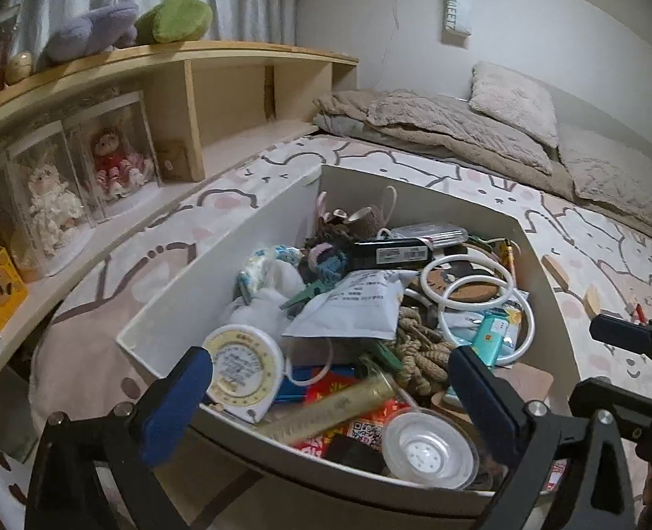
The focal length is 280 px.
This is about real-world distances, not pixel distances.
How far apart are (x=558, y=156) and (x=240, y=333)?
125.6 cm

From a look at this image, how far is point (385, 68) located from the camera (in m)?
1.067

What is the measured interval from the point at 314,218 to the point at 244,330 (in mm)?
187

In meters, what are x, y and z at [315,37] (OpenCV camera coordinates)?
(-0.054, -1.129, 1.069)

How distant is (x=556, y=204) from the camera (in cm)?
60.1

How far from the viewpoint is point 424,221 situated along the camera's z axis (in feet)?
1.078

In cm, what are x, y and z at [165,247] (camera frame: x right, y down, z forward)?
(-22.1, -2.5, 34.5)

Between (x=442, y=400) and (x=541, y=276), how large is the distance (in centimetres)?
15.6

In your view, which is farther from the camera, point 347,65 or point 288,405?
point 347,65

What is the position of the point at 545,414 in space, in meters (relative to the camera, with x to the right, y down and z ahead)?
(0.063, 0.043, 0.054)

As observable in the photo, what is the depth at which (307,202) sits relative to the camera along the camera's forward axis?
12.58 inches

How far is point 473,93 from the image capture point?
0.816 metres

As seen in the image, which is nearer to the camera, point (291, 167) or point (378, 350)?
point (378, 350)

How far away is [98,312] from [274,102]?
1.069 metres

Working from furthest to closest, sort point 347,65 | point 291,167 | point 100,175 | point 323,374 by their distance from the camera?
point 347,65, point 291,167, point 100,175, point 323,374

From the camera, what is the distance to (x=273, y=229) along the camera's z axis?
0.258 meters

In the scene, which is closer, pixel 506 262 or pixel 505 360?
pixel 505 360

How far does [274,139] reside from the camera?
2.489 ft

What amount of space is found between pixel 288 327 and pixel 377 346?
0.182 ft

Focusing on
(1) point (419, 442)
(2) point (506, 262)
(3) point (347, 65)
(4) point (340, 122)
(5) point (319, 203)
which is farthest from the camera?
(3) point (347, 65)

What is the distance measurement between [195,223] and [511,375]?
42.8cm

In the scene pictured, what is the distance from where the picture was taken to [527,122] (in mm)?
746

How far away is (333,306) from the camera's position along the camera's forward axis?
0.169 m
